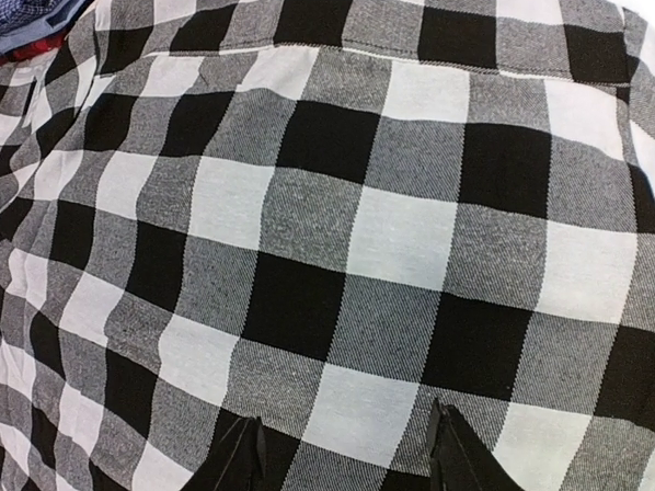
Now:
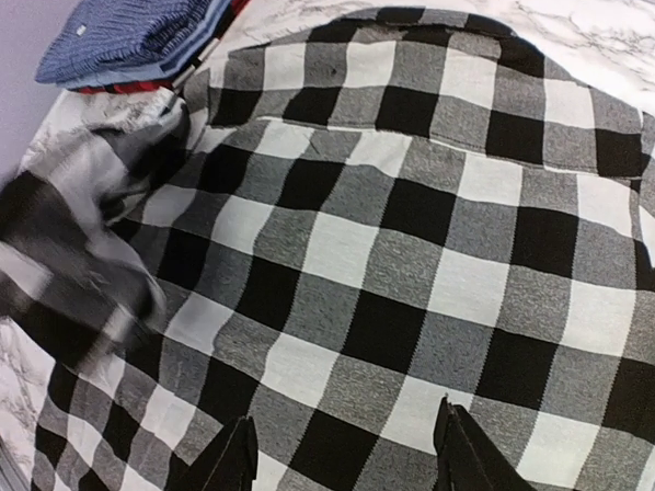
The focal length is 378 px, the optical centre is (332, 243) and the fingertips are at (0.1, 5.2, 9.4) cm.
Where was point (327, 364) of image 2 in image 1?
[225, 353]
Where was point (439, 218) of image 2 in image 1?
[357, 147]
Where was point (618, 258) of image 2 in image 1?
[609, 189]
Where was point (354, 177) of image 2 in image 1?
[242, 105]
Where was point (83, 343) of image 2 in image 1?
out of view
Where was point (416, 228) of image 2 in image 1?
[324, 163]
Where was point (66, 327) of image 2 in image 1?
out of view
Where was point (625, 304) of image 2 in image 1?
[623, 252]
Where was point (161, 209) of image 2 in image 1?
[50, 180]
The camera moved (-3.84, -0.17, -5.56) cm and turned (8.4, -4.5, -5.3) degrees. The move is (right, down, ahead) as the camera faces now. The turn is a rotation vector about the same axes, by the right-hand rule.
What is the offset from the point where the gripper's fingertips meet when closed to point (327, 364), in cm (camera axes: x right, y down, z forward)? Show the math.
Same point in image 1: (225, 353)
Lens distortion: small
With the camera's turn undone = (225, 353) rotated by (-8.4, 4.5, 5.3) degrees = (239, 404)
Parallax in x = 239 - 327 = -88 px
Pixels from centre = 239 - 332 = -93 px
Depth = (focal length * move right - pixels from centre * move ahead) / parallax = (378 * (-3.84) - (-93) * (-5.56)) / (-88) = (-1451.52 - 517.08) / (-88) = -1968.6 / (-88) = 22.4 cm
Right of the camera: about -0.3 cm
Down from the camera: about 7.4 cm
From the fingertips = (right, down, depth) - fingertips = (-0.3, 7.4, 22.4) - (0.1, 5.2, 9.4) = (-0.4, 2.2, 13.0) cm
If I closed now, would that point be between the fingertips? no
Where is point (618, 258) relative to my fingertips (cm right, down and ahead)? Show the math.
Same point in image 1: (609, 189)
Lens distortion: too large to triangulate
Depth by eye: about 17.7 cm
Right of the camera: about 16.7 cm
Down from the camera: about 0.8 cm
From the fingertips = (right, down, depth) - fingertips = (16.7, 0.8, 17.7) - (0.1, 5.2, 9.4) = (16.6, -4.4, 8.3) cm
If I closed now, would that point be between the fingertips? no
